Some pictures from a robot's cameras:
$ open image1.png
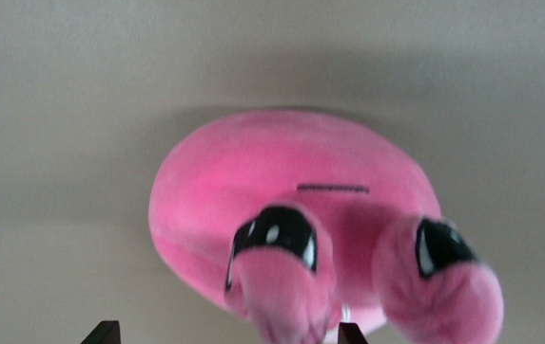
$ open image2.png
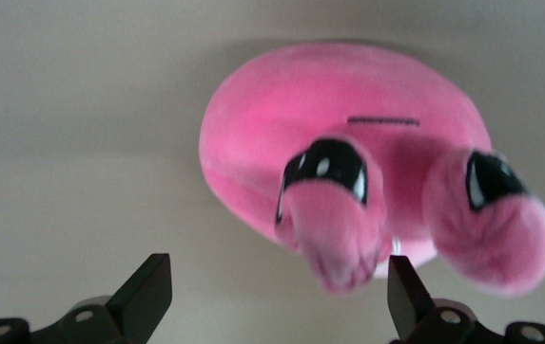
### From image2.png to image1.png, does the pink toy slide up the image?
No.

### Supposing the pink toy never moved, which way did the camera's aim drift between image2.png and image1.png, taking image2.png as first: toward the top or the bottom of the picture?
The top.

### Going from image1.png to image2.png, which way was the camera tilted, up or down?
Down.

